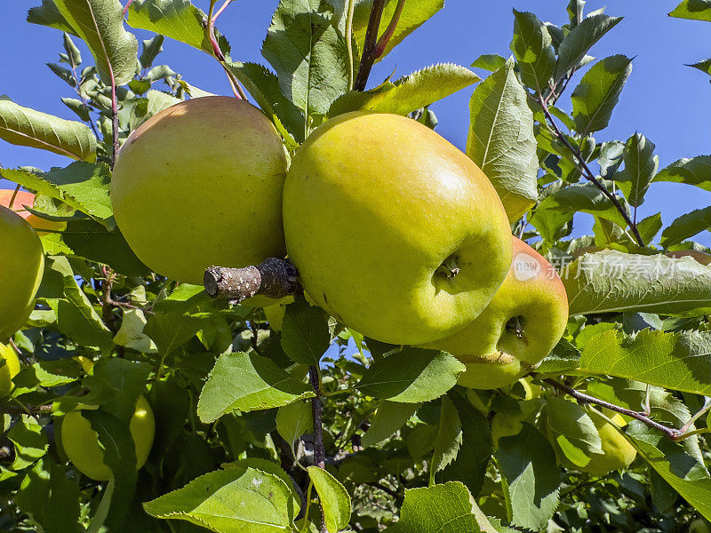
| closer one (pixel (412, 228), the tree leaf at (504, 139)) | pixel (412, 228) |
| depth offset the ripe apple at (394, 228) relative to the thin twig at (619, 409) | -11.0 centimetres |
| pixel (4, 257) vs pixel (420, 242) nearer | pixel (420, 242) |
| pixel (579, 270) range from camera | 31.1 centimetres |
